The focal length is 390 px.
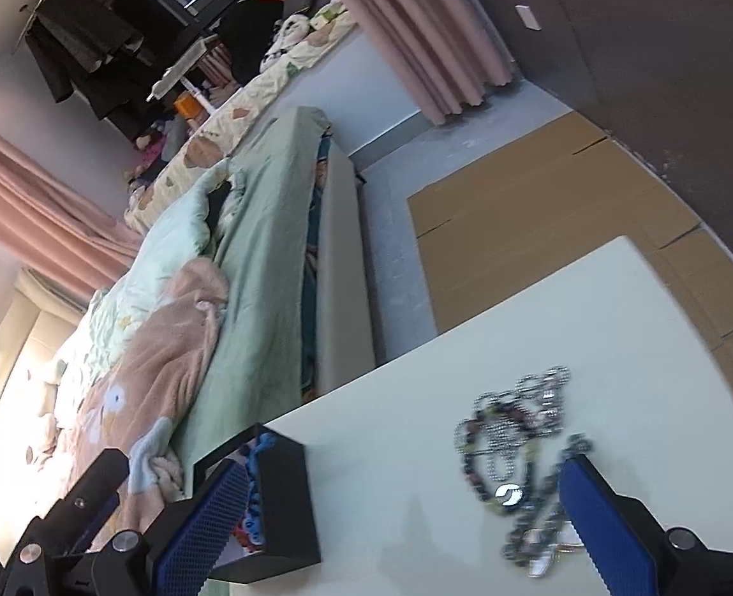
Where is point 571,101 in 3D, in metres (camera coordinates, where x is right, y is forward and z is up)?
(0.657, 1.068, 0.686)

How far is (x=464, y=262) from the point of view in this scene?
1.012m

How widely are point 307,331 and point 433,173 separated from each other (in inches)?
35.63

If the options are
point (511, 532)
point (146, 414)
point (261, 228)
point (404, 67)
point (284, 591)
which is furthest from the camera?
point (404, 67)

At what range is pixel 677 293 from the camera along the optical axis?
1.927ft

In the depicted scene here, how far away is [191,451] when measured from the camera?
482 millimetres

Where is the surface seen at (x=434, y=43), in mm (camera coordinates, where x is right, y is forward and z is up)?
(224, 1232, 963)

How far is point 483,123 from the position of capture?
1391 mm

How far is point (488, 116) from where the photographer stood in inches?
55.10

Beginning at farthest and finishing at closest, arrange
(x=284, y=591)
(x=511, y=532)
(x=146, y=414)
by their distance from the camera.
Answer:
(x=146, y=414), (x=284, y=591), (x=511, y=532)

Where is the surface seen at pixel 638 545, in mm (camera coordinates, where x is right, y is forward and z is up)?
(55, 54, -49)

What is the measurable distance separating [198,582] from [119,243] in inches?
86.07

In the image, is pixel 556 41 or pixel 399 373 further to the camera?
pixel 556 41

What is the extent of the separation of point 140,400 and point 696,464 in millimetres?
678

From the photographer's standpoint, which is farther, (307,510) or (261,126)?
(261,126)

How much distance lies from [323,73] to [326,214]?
80.7 cm

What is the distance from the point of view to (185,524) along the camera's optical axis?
76mm

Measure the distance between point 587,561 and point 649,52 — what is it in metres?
0.805

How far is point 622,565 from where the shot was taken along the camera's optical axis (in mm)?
56

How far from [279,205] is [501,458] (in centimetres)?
76.3

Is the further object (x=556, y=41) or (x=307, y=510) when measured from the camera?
(x=556, y=41)

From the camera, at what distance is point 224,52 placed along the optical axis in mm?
1896

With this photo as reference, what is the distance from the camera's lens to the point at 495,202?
107.6 centimetres
